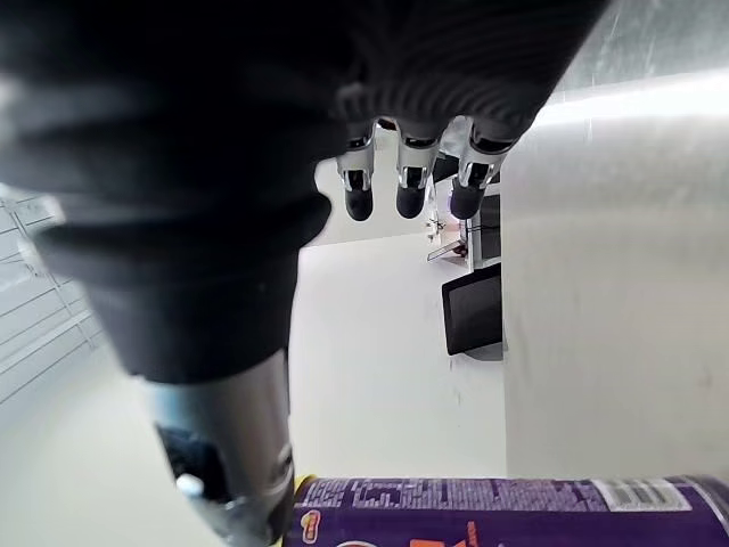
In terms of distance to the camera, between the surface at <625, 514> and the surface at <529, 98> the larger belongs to the surface at <625, 514>.
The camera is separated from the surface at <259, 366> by 67 mm.
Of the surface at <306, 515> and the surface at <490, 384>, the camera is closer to the surface at <306, 515>.
